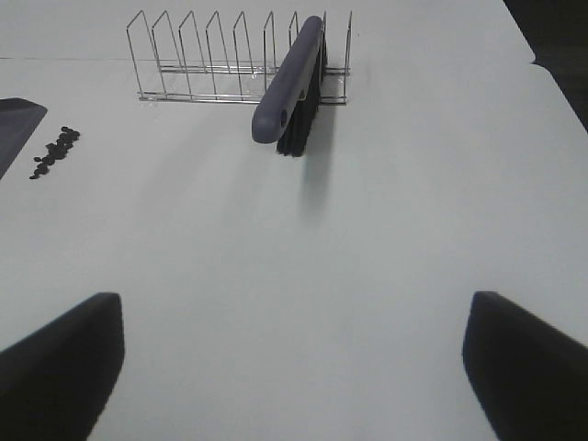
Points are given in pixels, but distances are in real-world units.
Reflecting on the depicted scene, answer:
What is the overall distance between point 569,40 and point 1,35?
245.3 centimetres

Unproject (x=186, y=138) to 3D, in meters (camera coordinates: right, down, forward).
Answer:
(-0.141, -0.086, 0.600)

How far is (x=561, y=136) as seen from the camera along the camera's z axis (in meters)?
0.582

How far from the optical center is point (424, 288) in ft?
1.375

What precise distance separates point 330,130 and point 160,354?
0.352 meters

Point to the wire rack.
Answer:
[202, 55]

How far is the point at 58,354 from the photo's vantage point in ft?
0.292

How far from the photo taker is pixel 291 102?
436 millimetres

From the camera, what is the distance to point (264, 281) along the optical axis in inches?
16.95

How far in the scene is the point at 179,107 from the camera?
65.5cm

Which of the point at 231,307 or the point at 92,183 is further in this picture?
the point at 92,183

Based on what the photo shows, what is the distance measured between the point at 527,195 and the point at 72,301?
1.557 feet

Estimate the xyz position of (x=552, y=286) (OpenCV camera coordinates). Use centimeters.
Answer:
(23.2, 7.4, 41.7)

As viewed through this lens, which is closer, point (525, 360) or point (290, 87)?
point (525, 360)

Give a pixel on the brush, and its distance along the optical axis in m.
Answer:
(291,83), 0.457 m

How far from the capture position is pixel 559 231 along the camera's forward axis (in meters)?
0.466

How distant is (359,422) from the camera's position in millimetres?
336

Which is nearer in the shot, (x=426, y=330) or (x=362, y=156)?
(x=426, y=330)

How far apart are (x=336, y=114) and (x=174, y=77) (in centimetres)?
26.6
